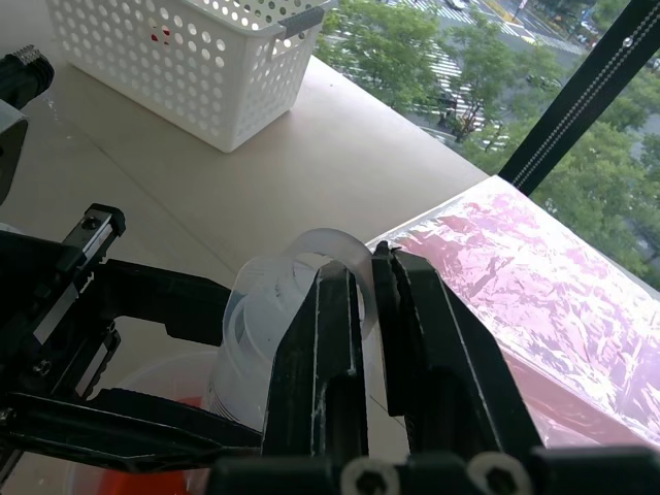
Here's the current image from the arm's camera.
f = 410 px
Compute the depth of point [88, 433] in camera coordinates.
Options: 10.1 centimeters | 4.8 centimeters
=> 10.1 centimeters
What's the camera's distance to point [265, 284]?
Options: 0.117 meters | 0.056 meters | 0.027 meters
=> 0.117 meters
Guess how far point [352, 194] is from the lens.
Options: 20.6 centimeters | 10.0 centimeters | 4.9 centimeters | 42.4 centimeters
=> 42.4 centimeters
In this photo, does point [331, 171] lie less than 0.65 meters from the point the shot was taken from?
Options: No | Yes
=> Yes
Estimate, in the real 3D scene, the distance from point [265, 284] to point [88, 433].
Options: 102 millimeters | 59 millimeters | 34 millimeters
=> 59 millimeters
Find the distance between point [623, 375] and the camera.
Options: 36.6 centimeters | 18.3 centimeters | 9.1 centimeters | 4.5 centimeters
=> 36.6 centimeters
